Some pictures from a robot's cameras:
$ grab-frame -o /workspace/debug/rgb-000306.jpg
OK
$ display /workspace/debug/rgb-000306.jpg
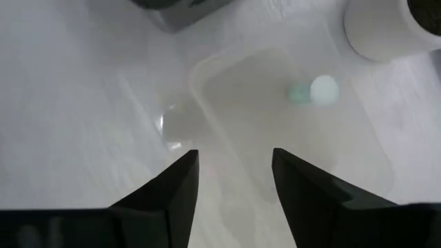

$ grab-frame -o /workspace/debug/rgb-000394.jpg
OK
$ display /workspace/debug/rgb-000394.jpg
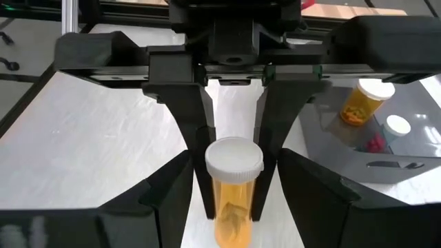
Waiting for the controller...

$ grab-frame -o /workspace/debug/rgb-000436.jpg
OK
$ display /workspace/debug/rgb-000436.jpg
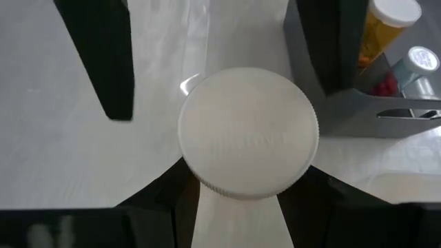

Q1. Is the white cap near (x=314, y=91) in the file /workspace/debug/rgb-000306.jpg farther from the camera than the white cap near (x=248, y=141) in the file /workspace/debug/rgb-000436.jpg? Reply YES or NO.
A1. YES

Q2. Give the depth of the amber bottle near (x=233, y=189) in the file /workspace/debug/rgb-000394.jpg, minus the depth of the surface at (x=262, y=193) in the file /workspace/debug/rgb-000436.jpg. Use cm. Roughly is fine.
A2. 4 cm

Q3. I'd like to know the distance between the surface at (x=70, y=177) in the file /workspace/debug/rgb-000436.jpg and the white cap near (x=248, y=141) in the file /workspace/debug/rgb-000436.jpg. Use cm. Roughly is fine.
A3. 19 cm

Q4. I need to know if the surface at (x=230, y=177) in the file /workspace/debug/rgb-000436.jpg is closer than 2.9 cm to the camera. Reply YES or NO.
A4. NO

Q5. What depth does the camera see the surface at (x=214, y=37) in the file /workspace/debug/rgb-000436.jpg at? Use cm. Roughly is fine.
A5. 28 cm

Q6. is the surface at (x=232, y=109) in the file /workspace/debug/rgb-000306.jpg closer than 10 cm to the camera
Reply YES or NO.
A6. NO

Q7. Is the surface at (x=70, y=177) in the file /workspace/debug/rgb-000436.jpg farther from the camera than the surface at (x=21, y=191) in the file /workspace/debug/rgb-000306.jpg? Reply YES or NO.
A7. NO

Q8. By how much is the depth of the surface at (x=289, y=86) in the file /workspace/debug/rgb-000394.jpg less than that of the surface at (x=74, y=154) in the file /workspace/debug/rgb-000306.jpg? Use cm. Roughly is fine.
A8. 15 cm

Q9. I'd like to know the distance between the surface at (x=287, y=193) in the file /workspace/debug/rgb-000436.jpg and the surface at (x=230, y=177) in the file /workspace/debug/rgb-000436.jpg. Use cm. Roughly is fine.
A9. 3 cm

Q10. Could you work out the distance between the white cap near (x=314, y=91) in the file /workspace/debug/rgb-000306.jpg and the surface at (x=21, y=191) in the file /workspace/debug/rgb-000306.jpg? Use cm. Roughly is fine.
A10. 32 cm

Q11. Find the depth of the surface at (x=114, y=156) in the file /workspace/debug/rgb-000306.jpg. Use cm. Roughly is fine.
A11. 25 cm

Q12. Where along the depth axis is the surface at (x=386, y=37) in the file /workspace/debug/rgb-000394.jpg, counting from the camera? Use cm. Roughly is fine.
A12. 9 cm

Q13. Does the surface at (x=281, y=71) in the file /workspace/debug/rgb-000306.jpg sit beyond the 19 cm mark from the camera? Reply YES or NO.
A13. YES

